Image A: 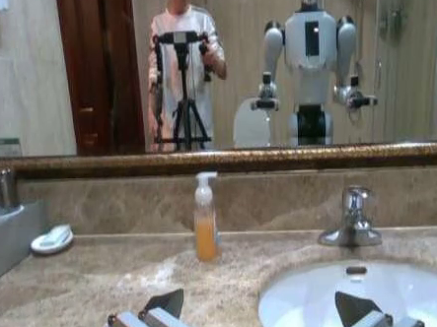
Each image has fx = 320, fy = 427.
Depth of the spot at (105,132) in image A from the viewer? Looks like 2.20 m.
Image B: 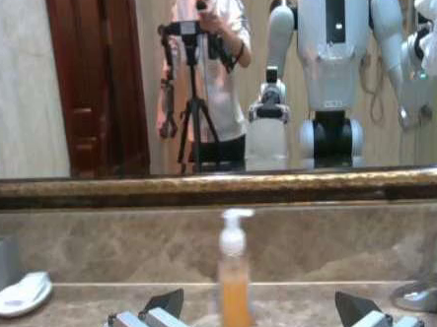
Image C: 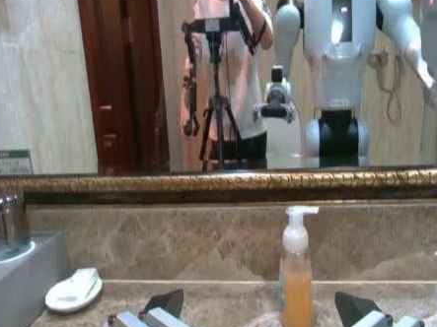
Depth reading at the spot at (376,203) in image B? Maybe 0.48 m.
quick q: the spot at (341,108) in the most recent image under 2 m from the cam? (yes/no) yes
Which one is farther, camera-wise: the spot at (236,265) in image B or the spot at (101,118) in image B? That would be the spot at (101,118) in image B.
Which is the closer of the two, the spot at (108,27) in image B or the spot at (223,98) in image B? the spot at (223,98) in image B
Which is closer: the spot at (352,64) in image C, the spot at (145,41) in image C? The spot at (352,64) in image C, it seems.
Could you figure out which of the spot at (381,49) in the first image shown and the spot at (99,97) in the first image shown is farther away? The spot at (381,49) in the first image shown is the more distant one.
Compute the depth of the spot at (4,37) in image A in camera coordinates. Somewhere near 1.14 m.
